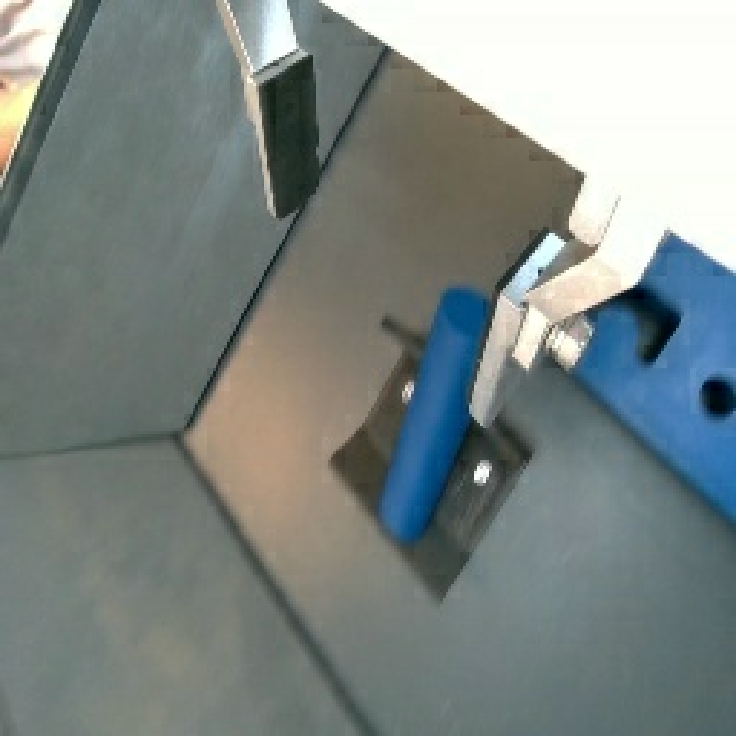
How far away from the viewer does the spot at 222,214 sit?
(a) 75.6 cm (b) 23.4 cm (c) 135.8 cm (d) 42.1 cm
d
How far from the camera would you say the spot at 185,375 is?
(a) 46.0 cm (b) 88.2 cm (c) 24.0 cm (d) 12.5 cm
a
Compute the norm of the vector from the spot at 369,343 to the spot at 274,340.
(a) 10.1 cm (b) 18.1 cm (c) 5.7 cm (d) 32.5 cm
a
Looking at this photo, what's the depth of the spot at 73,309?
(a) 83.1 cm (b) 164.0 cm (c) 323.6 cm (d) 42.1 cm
d
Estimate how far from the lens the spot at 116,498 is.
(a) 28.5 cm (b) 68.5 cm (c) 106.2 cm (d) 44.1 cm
d
